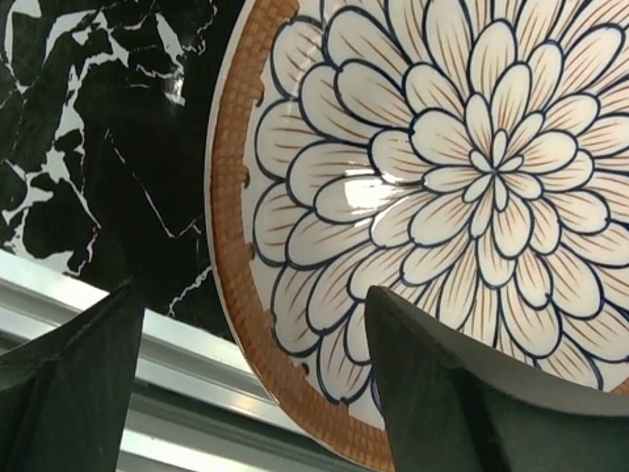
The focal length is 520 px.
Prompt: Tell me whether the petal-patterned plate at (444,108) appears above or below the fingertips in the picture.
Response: Above.

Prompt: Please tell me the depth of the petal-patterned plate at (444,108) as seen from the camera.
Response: 164 mm.

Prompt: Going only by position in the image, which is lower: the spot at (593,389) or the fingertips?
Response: The spot at (593,389).

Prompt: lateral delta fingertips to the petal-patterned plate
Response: Right 61 mm.

